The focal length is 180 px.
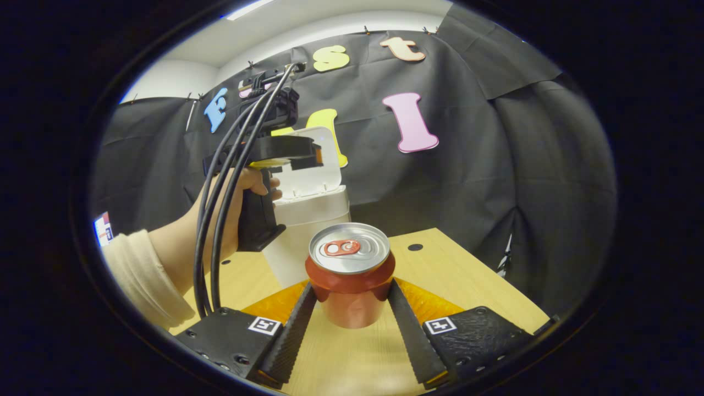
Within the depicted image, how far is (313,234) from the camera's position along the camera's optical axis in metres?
0.292

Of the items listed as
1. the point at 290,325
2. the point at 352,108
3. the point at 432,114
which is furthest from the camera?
the point at 352,108

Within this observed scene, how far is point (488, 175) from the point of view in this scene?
0.579m

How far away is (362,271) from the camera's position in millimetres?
97

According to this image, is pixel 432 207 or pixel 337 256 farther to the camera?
pixel 432 207

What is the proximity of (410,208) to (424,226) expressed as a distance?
0.114 meters

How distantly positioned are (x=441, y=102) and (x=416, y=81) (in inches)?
6.17

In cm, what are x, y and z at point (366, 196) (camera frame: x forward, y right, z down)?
(68.0, 4.9, -3.2)

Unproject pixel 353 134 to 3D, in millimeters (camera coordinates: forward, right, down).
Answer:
(653, 0, -313)

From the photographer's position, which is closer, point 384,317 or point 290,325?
point 290,325

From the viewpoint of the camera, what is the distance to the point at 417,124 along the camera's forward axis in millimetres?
584

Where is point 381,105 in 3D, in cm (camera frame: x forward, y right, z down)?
(61.5, 11.5, -45.7)

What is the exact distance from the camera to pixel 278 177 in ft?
1.467

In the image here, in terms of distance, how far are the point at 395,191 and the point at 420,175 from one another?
0.120 metres

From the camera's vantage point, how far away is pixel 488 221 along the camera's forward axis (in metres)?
0.615

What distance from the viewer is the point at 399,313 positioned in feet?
0.316

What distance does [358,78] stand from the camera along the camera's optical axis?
617 mm

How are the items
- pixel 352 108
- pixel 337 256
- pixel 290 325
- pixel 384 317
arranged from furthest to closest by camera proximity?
pixel 352 108, pixel 384 317, pixel 337 256, pixel 290 325

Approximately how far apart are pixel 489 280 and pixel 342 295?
0.397 meters

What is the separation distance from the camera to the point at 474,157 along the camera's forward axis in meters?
0.583

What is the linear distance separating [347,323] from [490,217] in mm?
787

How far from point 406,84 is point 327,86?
361 millimetres

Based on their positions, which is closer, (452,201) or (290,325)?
(290,325)
